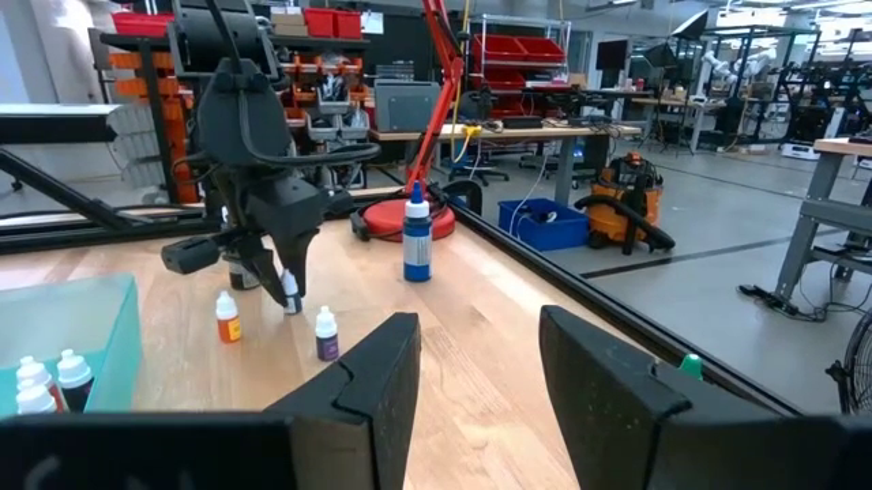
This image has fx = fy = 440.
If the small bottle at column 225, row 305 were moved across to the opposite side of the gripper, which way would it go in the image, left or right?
right
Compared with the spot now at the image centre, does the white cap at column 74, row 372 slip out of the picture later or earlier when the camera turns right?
earlier
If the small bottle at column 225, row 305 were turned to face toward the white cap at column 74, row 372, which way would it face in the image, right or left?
left
